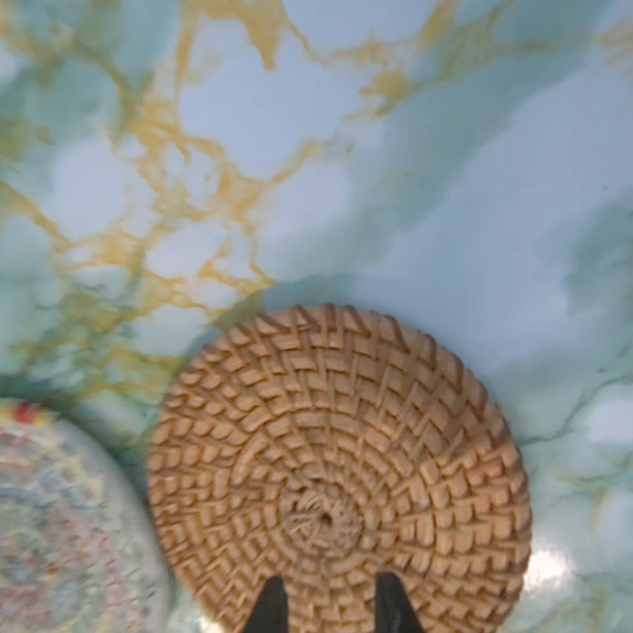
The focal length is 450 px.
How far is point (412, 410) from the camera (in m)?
0.108
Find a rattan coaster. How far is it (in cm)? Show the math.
Location: (334, 456)
Edges: (159, 534), (518, 454)
Apparent size = sqrt((518 - 159)^2 + (534 - 454)^2) = 368 px
Actual size ≈ 10.0 cm
Distance from the camera = focal length * actual size / apparent size = 450 * 10.0 / 368 = 12.2 cm
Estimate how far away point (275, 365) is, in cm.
11.1
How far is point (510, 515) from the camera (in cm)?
10.8
